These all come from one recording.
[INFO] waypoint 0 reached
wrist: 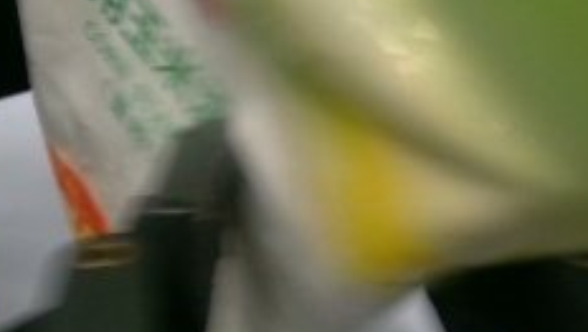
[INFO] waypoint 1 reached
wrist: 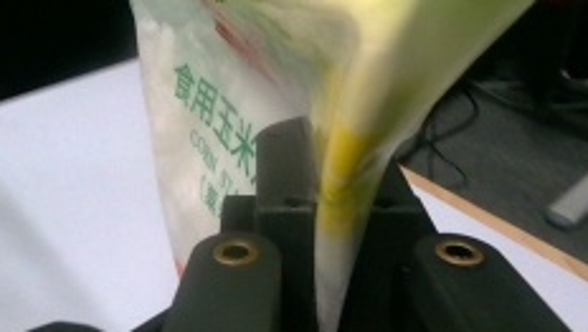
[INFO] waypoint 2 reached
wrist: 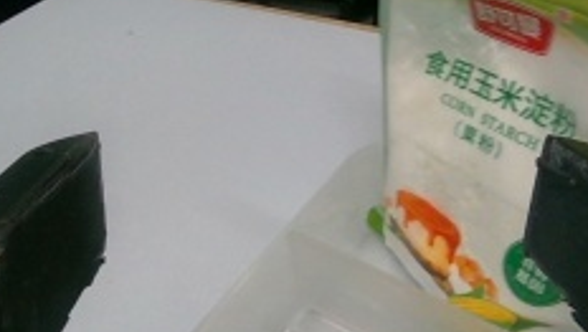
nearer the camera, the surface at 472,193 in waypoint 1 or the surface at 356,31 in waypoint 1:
surface at 356,31 in waypoint 1
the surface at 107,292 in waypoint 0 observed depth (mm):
65
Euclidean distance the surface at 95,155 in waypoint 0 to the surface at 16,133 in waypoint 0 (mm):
384
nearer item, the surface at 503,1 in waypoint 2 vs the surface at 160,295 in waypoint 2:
surface at 503,1 in waypoint 2
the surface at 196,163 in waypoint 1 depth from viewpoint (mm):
169
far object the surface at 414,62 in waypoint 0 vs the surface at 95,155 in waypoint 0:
surface at 95,155 in waypoint 0
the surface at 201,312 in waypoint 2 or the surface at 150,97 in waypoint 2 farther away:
surface at 150,97 in waypoint 2
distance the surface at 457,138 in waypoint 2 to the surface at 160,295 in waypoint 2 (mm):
189
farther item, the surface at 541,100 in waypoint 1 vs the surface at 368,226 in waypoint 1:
surface at 541,100 in waypoint 1
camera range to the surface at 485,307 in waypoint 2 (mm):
232
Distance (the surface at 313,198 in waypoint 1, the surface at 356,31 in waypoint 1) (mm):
27
